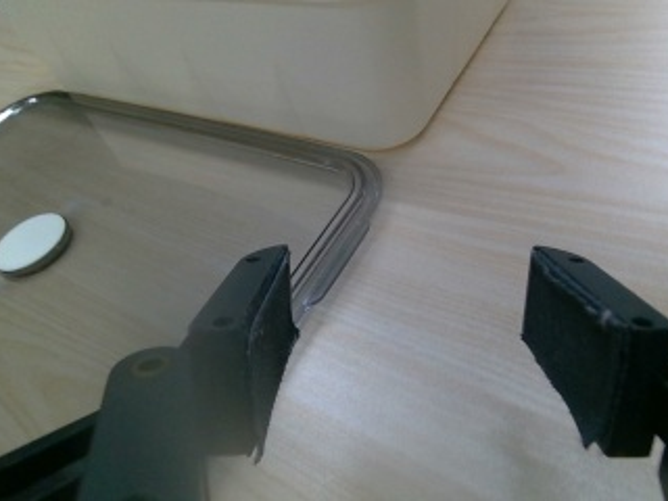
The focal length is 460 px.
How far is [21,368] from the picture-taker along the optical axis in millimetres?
187

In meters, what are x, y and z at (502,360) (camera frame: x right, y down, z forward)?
(0.054, 0.035, 0.141)

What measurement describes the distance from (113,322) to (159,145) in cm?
11.7

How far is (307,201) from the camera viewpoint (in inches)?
8.19

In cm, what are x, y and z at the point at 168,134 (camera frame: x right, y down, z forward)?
(-9.5, -6.7, 27.0)

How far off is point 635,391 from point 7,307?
239 mm

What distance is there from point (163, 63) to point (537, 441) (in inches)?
9.43

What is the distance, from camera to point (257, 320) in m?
0.08

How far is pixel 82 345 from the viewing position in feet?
0.61

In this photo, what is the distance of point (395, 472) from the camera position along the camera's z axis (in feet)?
0.42

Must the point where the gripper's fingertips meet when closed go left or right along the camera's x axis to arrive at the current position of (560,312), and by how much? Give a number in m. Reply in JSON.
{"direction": "right", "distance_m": 0.025}

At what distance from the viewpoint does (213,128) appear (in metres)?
0.26

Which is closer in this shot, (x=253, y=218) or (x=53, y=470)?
(x=53, y=470)

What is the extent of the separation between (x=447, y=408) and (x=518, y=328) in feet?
0.12

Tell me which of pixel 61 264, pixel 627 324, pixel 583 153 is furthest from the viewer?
pixel 61 264

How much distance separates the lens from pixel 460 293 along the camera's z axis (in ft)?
0.52

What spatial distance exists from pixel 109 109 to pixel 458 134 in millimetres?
228

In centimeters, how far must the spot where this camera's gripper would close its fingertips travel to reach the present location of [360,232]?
7.9

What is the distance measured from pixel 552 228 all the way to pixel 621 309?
107 millimetres

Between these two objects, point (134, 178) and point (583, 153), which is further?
point (134, 178)

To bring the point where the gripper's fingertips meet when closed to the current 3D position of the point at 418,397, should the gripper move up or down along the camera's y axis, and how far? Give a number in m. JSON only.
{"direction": "down", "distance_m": 0.040}

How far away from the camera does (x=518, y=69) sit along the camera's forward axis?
9.19 inches

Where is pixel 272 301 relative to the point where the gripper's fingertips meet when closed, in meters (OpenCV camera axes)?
(-0.029, 0.003, -0.026)

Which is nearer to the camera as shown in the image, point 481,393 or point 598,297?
point 598,297

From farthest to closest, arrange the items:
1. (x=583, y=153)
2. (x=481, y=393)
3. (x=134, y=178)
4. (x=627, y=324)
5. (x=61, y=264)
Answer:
1. (x=134, y=178)
2. (x=61, y=264)
3. (x=583, y=153)
4. (x=481, y=393)
5. (x=627, y=324)

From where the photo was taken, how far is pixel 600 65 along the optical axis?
0.722 feet

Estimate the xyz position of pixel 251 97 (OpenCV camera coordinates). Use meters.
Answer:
(-0.040, -0.076, 0.227)
